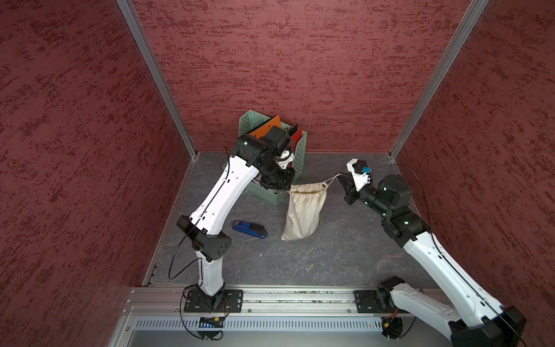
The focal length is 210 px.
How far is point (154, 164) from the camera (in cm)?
90.7
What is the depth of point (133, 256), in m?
0.79
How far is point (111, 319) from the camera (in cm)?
68.6
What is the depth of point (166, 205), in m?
1.01
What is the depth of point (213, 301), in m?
0.66
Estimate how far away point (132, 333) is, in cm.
70.0
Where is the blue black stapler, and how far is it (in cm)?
(260, 231), 88.9 cm
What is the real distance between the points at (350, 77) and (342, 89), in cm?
6.1
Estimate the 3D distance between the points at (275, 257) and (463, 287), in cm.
60.1
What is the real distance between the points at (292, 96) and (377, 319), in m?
0.95
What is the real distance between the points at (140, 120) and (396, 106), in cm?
114.4
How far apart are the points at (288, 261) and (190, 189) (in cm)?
60.8
